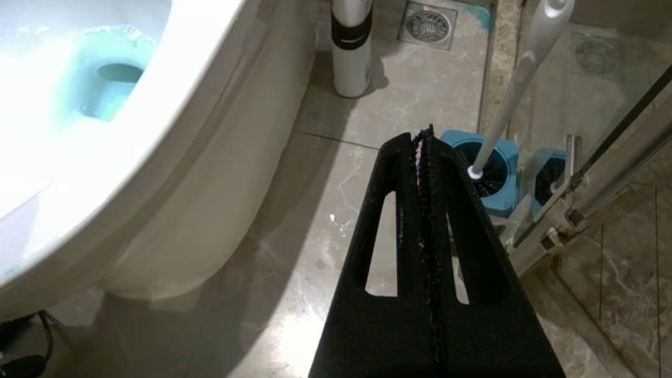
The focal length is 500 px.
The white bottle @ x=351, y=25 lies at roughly 69 cm from the camera.
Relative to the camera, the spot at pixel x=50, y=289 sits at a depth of 37 cm.
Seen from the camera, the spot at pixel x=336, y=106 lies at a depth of 84 cm.
